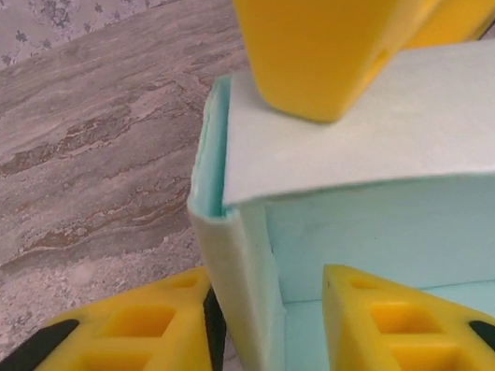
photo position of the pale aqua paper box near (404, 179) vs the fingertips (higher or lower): Higher.
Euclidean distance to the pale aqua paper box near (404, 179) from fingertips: 53 mm.
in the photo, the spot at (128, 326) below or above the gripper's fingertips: Below.
